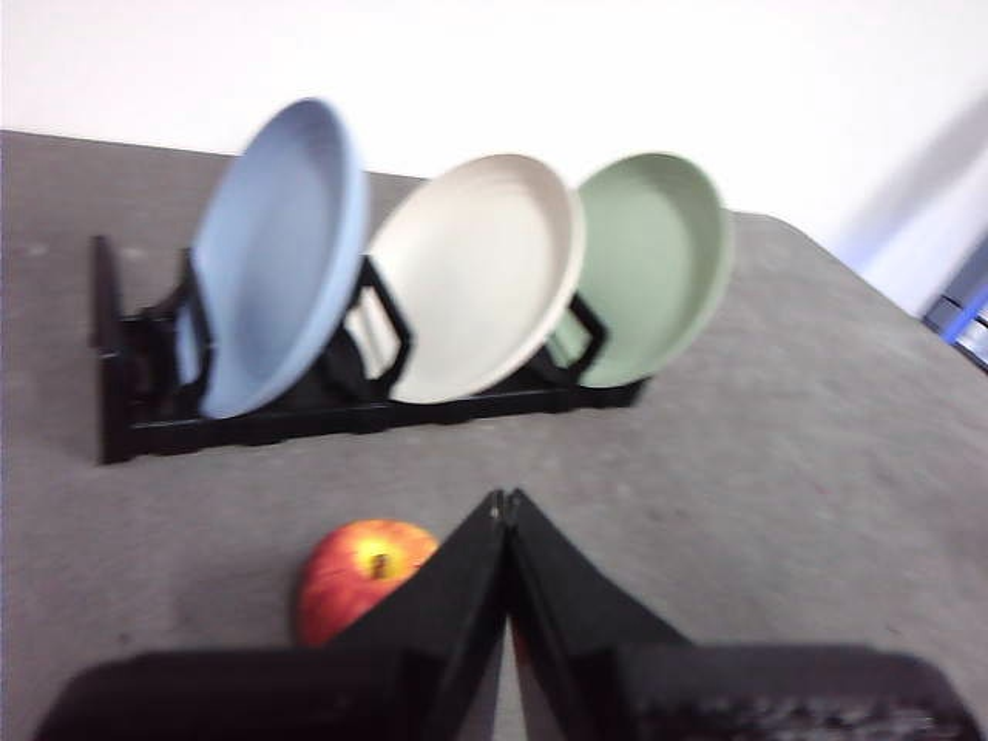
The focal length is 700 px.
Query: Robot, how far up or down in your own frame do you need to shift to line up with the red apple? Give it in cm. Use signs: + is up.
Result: -12.8
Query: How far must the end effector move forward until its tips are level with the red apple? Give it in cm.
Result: 16.5
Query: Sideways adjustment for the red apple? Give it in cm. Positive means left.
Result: 6.6
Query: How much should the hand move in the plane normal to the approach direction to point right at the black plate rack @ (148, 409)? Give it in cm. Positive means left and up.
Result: [21.1, -9.6]
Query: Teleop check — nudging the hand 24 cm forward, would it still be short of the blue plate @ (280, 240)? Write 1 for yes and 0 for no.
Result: 1
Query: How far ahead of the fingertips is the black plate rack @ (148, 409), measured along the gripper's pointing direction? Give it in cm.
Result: 26.9
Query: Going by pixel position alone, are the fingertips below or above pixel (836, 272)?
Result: below
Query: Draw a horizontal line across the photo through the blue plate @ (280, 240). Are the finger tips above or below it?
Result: below
